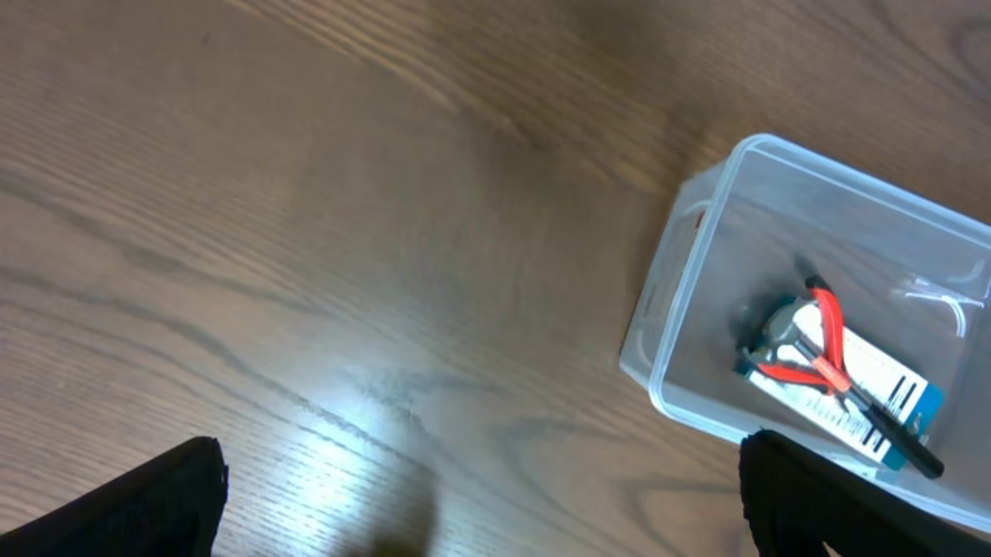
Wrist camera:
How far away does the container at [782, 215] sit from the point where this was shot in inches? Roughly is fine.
16
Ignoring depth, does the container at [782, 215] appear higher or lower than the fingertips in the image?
higher
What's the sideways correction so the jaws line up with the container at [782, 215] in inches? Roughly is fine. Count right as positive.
9
